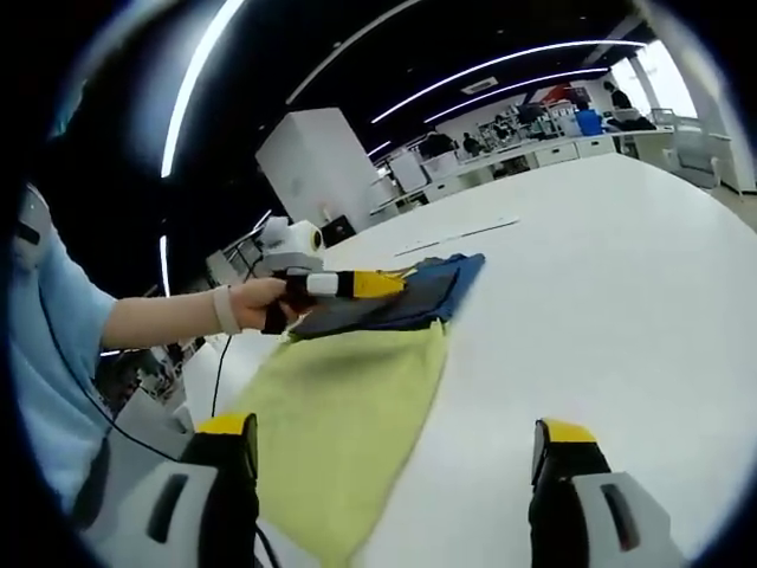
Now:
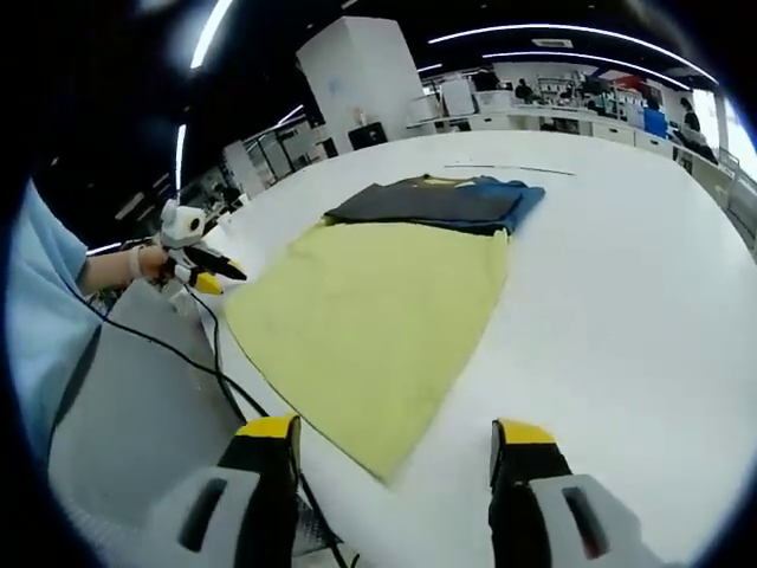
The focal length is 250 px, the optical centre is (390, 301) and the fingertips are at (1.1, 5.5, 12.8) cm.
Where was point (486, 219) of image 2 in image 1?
[423, 311]
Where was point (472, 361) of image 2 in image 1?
[413, 457]
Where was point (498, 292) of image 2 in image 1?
[435, 385]
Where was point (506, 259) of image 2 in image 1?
[444, 348]
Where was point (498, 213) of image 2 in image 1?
[435, 300]
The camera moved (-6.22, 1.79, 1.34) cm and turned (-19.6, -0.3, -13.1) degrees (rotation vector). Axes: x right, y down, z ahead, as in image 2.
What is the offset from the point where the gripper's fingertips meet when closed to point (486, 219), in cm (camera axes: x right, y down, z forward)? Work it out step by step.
In image 1: (423, 311)
Lens distortion: too large to triangulate
Estimated depth ≈ 25.7 cm
Right of the camera ≈ 10.8 cm
Down from the camera ≈ -9.3 cm
From the fingertips = (right, down, depth) - fingertips = (10.8, -9.3, 25.7) - (1.1, 5.5, 12.8) = (9.7, -14.8, 12.9) cm
Between the fingers? no
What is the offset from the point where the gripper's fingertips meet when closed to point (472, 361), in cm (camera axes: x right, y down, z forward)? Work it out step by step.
In image 1: (413, 457)
Lens distortion: too large to triangulate
Estimated depth ≈ 15.1 cm
Right of the camera ≈ 5.2 cm
Down from the camera ≈ 3.8 cm
From the fingertips = (right, down, depth) - fingertips = (5.2, 3.8, 15.1) - (1.1, 5.5, 12.8) = (4.1, -1.7, 2.3) cm
Between the fingers? no
